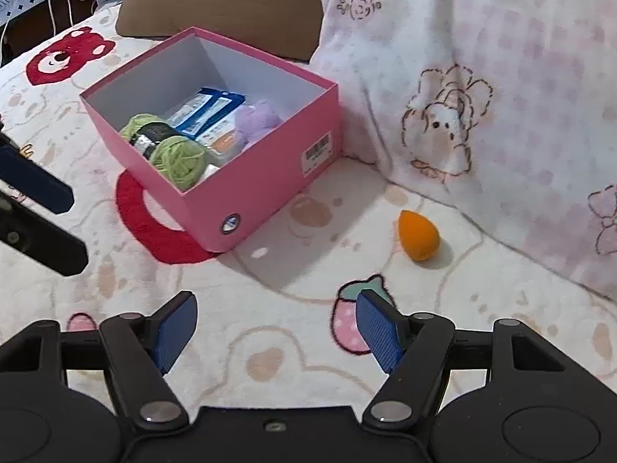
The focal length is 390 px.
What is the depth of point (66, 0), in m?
1.162
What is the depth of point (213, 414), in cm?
5.6
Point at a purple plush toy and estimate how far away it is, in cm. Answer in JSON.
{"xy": [257, 121], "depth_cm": 45.1}
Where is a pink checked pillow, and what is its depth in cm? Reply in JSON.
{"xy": [513, 57], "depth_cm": 31.1}
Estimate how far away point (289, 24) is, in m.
0.552
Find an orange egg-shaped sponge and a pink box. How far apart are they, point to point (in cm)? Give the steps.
Orange egg-shaped sponge: at (419, 234), depth ~ 35.9 cm
Pink box: at (277, 183), depth ~ 41.1 cm
Difference in the image plane ~ 14.6 cm
Depth difference = 41.1 - 35.9 = 5.2 cm
Straight-line distance = sqrt(difference in the image plane**2 + depth difference**2) = sqrt(14.6**2 + 5.2**2) = 15.5 cm
